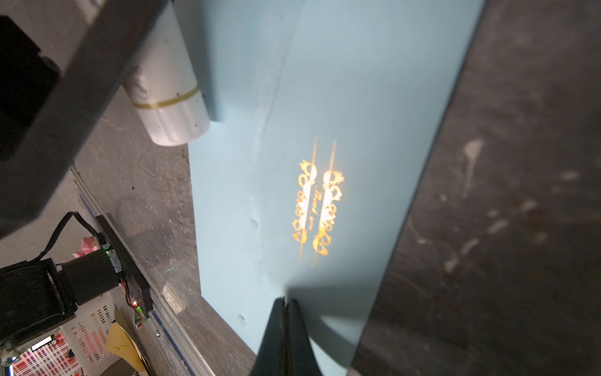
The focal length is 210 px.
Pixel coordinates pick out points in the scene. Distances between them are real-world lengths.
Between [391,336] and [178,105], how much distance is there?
0.103 m

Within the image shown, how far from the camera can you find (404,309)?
6.3 centimetres

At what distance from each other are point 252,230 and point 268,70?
0.063 metres

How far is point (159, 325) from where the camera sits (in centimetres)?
29.5

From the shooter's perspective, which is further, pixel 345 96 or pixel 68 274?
pixel 68 274

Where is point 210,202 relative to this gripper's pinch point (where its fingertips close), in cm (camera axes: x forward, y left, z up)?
(2.2, 4.1, 4.3)

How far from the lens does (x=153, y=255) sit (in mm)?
227

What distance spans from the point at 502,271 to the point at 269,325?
0.068 metres

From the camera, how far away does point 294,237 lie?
8.2 centimetres

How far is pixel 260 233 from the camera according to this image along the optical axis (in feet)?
0.312

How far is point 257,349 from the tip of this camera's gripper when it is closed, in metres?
0.056

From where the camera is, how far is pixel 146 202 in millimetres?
194

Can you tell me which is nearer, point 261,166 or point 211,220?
point 261,166

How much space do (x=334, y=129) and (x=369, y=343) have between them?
71mm

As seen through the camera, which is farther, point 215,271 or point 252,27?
point 215,271

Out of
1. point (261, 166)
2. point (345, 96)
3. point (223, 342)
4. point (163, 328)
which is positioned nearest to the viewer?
point (345, 96)

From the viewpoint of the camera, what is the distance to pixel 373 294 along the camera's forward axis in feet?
0.224

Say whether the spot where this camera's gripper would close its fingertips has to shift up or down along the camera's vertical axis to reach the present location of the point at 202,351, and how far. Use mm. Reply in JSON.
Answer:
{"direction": "down", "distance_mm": 99}

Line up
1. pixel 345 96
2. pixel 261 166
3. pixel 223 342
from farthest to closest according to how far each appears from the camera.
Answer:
1. pixel 223 342
2. pixel 261 166
3. pixel 345 96

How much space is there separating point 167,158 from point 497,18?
157mm

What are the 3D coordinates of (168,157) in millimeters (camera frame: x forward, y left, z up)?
(139, 79, 19)

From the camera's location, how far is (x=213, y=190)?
0.110 metres

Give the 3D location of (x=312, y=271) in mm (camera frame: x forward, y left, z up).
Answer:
(81, -10, -30)

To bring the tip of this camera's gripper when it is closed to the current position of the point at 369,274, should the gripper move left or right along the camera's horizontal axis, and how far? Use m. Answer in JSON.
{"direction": "right", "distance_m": 0.027}

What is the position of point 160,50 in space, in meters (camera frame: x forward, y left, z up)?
(0.065, 0.039, 0.040)

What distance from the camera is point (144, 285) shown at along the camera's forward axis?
284 millimetres

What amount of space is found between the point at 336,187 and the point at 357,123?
0.74 inches
